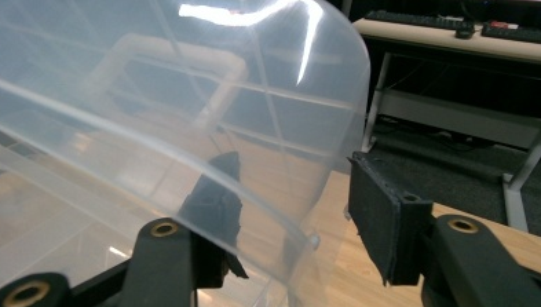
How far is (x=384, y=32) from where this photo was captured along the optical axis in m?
1.07

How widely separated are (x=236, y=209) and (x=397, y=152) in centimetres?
189.2

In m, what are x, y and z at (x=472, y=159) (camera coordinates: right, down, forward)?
(1.205, 0.033, 1.768)

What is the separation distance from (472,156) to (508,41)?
946 millimetres

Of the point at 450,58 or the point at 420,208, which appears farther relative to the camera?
the point at 450,58

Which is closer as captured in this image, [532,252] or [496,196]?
[532,252]

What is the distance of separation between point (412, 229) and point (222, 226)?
4.5 cm

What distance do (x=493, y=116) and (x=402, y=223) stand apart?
68.36 inches

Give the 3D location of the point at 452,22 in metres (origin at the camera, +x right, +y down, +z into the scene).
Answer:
(0.736, -0.529, 1.202)

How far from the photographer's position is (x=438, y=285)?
0.07 metres

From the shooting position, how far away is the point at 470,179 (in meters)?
1.60

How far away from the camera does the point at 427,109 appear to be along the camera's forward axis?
157.1 centimetres

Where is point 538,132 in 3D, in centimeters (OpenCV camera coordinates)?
(122.8, -9.4, 135.8)

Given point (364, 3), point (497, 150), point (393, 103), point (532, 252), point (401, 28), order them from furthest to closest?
1. point (497, 150)
2. point (393, 103)
3. point (364, 3)
4. point (401, 28)
5. point (532, 252)

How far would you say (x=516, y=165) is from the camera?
1720mm

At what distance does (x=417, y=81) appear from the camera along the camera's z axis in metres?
1.71

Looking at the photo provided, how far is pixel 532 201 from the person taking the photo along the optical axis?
1.47m

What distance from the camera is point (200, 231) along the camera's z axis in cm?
6.9

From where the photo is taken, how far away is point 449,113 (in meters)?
1.53

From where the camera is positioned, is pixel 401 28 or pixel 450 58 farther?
pixel 401 28

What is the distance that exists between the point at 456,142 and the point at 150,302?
2239 millimetres

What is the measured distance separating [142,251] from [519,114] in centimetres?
181.1

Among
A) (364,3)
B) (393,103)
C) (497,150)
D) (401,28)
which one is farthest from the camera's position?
(497,150)
